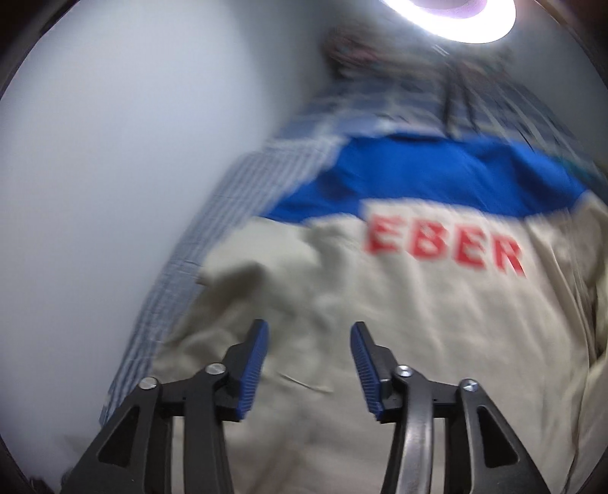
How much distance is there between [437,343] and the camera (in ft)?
0.513

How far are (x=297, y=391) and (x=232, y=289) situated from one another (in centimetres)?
12.7

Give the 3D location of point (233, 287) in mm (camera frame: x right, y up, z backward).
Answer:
(-69, -26, -242)

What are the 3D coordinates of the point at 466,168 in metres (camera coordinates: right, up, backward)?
(0.268, 0.152, -0.285)

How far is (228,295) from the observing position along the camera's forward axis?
24.4 cm

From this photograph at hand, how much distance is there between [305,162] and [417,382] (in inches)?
16.44

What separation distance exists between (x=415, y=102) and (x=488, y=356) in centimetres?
63.8

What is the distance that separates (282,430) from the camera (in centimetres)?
15.2

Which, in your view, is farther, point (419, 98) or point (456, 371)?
point (419, 98)

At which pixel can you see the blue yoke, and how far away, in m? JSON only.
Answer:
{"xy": [436, 178], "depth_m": 0.292}

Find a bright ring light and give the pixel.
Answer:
(448, 19)

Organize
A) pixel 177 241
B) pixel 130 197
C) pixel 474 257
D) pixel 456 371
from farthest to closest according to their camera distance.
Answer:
pixel 177 241, pixel 130 197, pixel 474 257, pixel 456 371

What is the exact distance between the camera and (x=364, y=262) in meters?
0.221

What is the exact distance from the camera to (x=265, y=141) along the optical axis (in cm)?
58.0

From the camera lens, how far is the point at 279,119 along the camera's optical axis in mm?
601

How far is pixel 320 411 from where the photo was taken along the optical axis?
0.153m

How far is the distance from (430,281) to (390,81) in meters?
0.831

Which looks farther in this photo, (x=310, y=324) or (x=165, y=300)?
(x=165, y=300)

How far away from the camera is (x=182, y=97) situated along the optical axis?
0.339 metres
